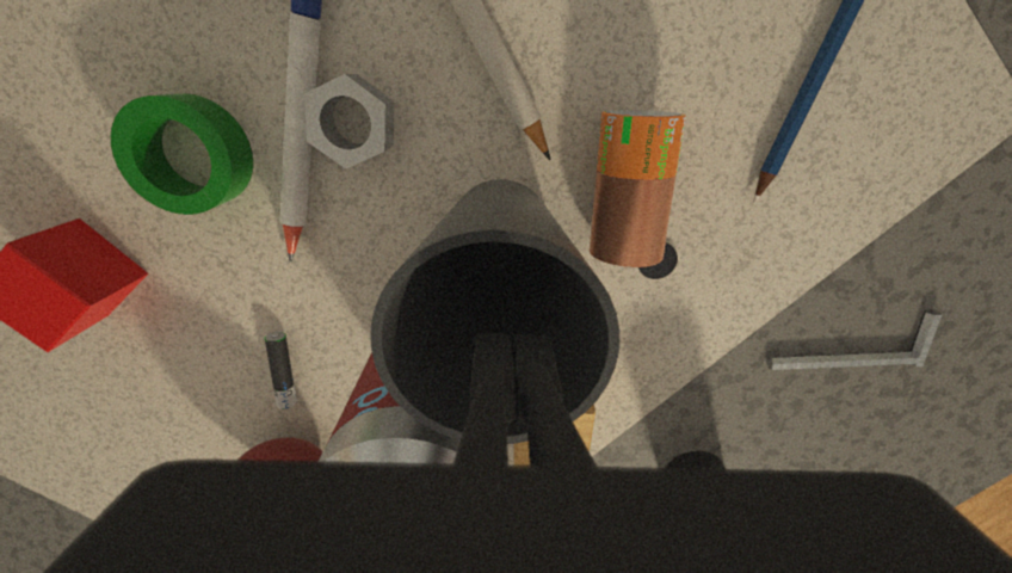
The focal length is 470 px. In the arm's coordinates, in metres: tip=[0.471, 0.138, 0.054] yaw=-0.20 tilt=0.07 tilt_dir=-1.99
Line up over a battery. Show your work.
Battery: pixel (635, 185)
Going straight down, the gripper lands at: (510, 239)
Error right in the picture ≈ 0.048 m
Error up in the picture ≈ 0.034 m
Picture right, in the arm's axes = (cos(yaw), sin(yaw)) = (cos(-0.20), sin(-0.20)) = (0.980, -0.199)
Picture up, in the arm's axes = (-sin(yaw), cos(yaw)) = (0.199, 0.980)
Move = error right × picture right + error up × picture up = 0.048 × (0.980, -0.199) + 0.034 × (0.199, 0.980) = (0.054, 0.024) m
New position = tip + move = (0.471, 0.138) + (0.054, 0.024) = (0.525, 0.162) m
Length of the move = √(0.054² + 0.024²) = 0.059 m
Already lined up (within 0.02 m)? 0.059 ≥ 0.02, so no
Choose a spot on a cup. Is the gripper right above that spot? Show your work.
Cup: pixel (491, 301)
Going straight down, the gripper lands at: (510, 239)
Error right in the picture ≈ -0.008 m
Error up in the picture ≈ -0.019 m
Picture right, in the arm's axes = (cos(yaw), sin(yaw)) = (cos(-0.20), sin(-0.20)) = (0.980, -0.199)
Picture up, in the arm's axes = (-sin(yaw), cos(yaw)) = (0.199, 0.980)
Move = error right × picture right + error up × picture up = -0.008 × (0.980, -0.199) + (-0.019) × (0.199, 0.980) = (-0.012, -0.017) m
New position = tip + move = (0.471, 0.138) + (-0.012, -0.017) = (0.459, 0.121) m
Length of the move = √((-0.012)² + (-0.017)²) = 0.021 m
Lined up (within 0.02 m)? 0.021 ≥ 0.02, so no
